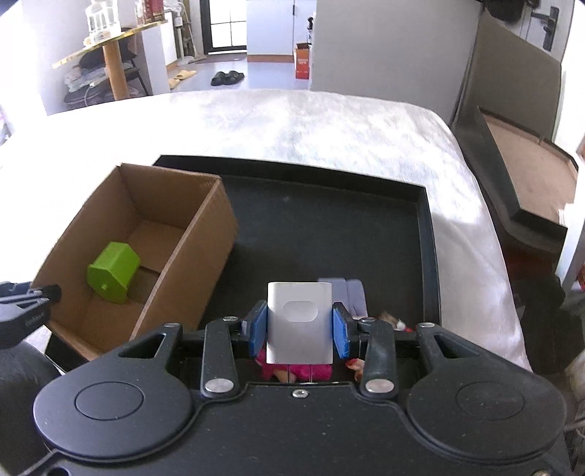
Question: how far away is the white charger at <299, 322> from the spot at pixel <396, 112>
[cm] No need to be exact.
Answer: 58 centimetres.

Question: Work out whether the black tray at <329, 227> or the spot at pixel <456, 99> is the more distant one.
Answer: The spot at pixel <456, 99>.

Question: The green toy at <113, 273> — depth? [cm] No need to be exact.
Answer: 22 centimetres.

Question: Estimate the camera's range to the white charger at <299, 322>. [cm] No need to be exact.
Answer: 12 centimetres.

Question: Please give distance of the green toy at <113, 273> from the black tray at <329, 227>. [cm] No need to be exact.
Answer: 24 centimetres.

